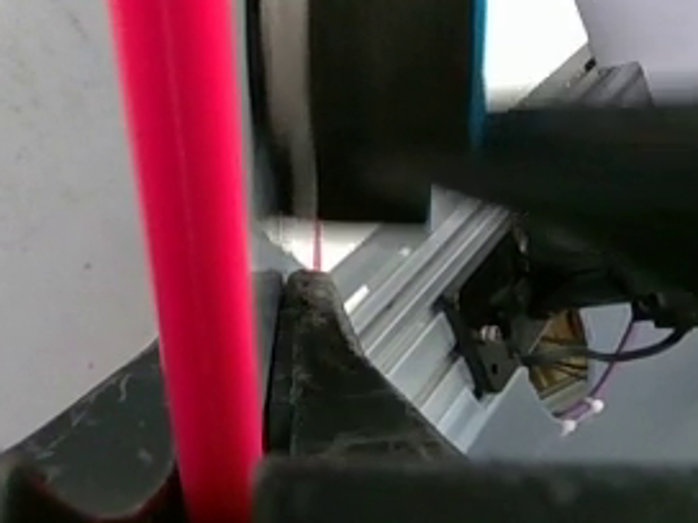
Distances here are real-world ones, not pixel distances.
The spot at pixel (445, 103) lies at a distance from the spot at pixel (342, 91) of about 10 millimetres.
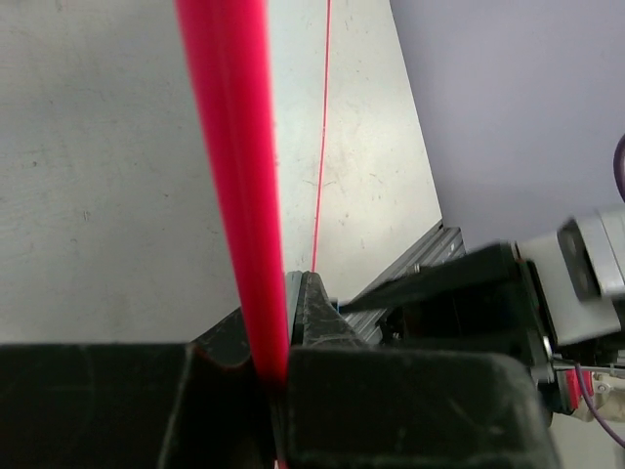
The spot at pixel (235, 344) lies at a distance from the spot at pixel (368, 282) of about 484 millimetres.
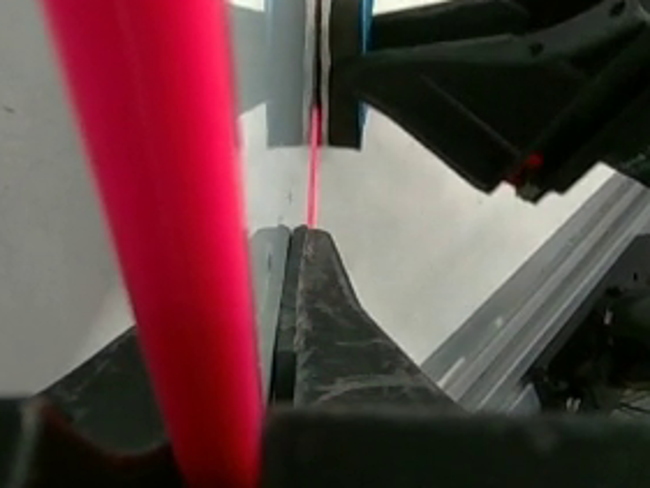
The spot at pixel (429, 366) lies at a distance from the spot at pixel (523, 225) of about 136 millimetres.
